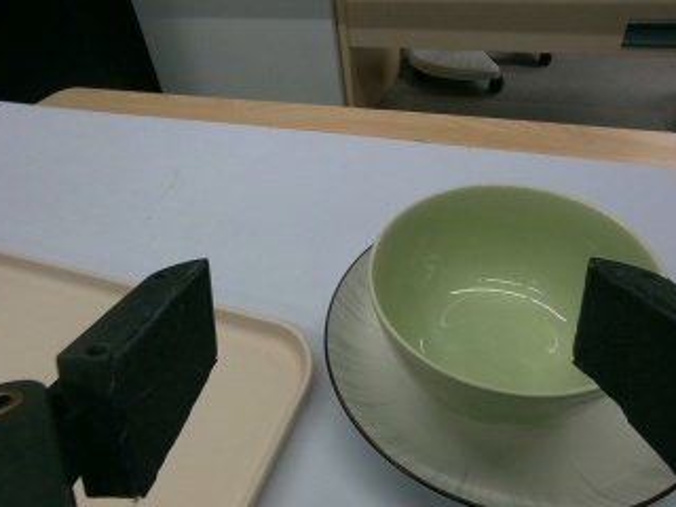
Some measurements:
Prompt: Please tell me the depth of the bowl near 497,294 as seen from the camera.
Response: 0.243 meters

Prompt: I need the actual distance from the bowl near 497,294 to the spot at 39,267, not the on-screen one.
Response: 0.309 meters

Prompt: Depth reading at the spot at 550,429?
Response: 0.202 meters

Prompt: What is the Euclidean distance between the spot at 117,184 and the spot at 174,184?
Response: 0.056 meters

Prompt: depth of the spot at 39,267 relative to the spot at 660,476, how much more
Response: 0.159 meters

Prompt: If I'm looking through this camera, how far away is the spot at 425,178?
Response: 0.367 meters

